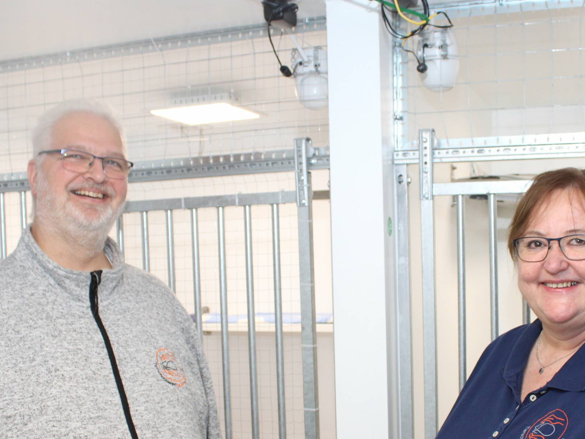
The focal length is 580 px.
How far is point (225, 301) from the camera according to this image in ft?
7.87

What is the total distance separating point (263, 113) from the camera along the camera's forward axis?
12.7ft

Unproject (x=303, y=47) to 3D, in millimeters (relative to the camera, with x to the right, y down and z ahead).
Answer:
(46, -713, 2396)

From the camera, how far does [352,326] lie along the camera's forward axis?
2.17 meters

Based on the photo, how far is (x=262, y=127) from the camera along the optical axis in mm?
5419

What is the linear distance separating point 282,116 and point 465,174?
172 cm

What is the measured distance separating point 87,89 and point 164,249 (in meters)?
1.84

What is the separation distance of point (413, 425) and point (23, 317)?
4.98 feet

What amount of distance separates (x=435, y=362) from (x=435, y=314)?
0.60 feet

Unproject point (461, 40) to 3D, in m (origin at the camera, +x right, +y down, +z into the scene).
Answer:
(1.05, -1.12, 3.54)

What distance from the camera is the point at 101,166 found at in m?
1.56

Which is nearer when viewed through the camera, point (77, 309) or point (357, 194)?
point (77, 309)

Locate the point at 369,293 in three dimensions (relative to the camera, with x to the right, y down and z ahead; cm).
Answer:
(29, 28, 214)

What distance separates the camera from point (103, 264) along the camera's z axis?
1.64m

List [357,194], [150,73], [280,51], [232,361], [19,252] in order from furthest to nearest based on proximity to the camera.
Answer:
[232,361] → [150,73] → [280,51] → [357,194] → [19,252]

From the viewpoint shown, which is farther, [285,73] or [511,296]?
[511,296]

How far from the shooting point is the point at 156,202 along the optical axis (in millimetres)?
2493

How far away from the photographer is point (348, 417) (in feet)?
7.14

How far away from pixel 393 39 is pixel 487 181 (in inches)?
27.3

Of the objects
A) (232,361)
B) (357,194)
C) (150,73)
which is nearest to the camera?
(357,194)

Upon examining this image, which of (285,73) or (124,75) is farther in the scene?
(124,75)

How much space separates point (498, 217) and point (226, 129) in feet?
9.23

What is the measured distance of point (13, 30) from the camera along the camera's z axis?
2675mm
